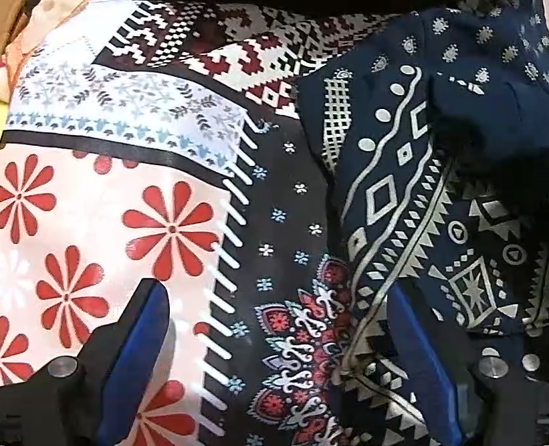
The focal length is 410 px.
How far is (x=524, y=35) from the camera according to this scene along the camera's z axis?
22.7 centimetres

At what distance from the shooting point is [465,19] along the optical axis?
21.0cm

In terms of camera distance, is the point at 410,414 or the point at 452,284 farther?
the point at 452,284

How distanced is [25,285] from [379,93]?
0.631ft

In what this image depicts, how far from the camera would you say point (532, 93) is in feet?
0.71

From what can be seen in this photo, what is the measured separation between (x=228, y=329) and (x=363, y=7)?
22.6 centimetres

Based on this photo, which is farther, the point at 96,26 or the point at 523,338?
the point at 96,26

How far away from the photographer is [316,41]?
0.24 metres

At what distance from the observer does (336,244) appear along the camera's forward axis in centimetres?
19.2

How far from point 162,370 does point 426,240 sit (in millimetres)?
118

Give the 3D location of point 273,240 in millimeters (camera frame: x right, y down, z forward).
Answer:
(-1, 8, 183)

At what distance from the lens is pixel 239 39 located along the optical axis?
0.23 m

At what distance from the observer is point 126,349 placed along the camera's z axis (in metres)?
0.09

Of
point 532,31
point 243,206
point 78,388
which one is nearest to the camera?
point 78,388

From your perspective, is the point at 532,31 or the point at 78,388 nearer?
the point at 78,388

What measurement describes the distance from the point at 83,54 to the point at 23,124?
0.157 ft

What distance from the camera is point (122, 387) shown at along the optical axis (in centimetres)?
8.1

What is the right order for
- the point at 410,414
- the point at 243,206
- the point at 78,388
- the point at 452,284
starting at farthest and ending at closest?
the point at 243,206, the point at 452,284, the point at 410,414, the point at 78,388

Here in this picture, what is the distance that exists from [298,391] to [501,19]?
0.24 meters

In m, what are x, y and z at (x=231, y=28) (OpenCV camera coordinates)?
(-0.027, -0.118, 0.231)

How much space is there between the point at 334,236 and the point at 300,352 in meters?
0.06

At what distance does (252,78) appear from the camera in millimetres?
206

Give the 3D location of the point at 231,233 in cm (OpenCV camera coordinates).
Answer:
(-1.9, 0.5, 17.5)
